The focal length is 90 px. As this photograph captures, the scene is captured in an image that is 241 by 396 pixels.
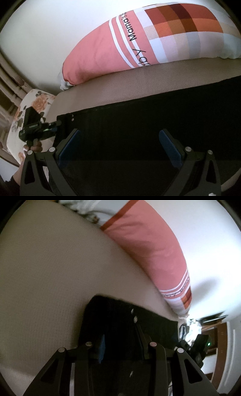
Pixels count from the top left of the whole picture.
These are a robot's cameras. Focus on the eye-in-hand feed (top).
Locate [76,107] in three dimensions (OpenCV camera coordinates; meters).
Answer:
(-0.148, 0.019, 0.295)

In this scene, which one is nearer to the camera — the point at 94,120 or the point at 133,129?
the point at 133,129

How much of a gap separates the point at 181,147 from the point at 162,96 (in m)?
0.116

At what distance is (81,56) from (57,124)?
0.229 metres

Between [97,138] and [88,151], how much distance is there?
0.133 ft

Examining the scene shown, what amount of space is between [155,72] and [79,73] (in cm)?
25.8

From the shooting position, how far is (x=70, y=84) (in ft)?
1.258

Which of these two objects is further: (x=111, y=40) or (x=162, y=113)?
(x=111, y=40)

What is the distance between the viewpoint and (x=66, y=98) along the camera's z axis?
385mm

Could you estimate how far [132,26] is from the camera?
0.148 m

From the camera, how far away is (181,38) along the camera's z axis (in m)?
0.119

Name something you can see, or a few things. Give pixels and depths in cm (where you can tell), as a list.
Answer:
- white wall (45, 30)
- beige woven bed cover (135, 84): 21.8 cm
- floral cushion (37, 104)

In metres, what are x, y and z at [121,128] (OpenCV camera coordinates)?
(0.003, 0.050, 0.176)

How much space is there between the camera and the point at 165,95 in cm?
16.4

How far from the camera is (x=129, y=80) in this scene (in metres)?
0.237

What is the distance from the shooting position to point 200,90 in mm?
127

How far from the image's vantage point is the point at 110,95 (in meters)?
0.242

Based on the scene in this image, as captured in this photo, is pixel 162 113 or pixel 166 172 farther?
pixel 162 113
